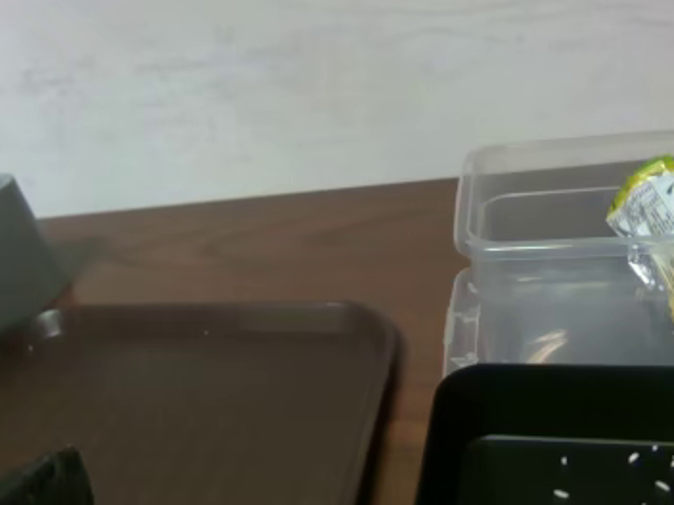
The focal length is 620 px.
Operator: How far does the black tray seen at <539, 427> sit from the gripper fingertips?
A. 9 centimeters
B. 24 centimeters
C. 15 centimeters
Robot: B
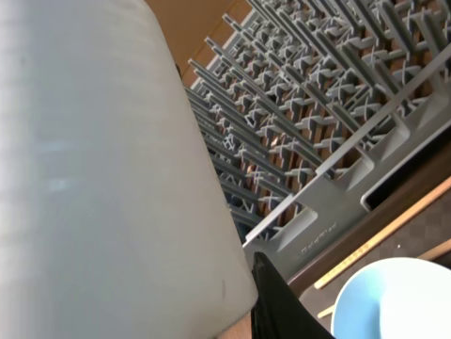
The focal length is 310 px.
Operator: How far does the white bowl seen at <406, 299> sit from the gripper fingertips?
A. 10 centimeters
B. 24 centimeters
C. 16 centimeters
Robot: B
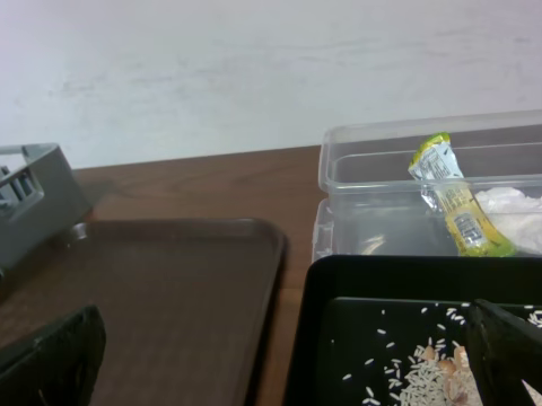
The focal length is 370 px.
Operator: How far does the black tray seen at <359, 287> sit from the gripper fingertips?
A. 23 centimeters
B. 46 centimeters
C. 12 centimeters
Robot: A
